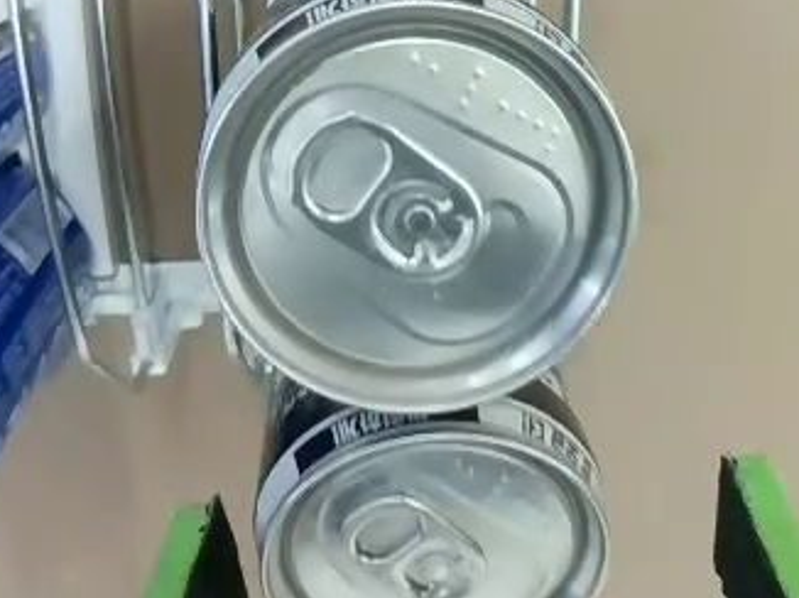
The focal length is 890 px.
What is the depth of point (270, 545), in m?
0.126
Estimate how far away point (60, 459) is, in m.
0.290
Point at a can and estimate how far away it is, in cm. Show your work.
Pixel: (415, 214)
Opposite edges: (292, 376), (536, 11)
Size in the image = √((536 − 292)² + (376 − 11)²) = 439 px
Actual size ≈ 5.6 cm
Depth = focal length × actual size / size in the image = 890 × 5.6 / 439 = 11.4 cm
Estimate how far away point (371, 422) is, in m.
0.123
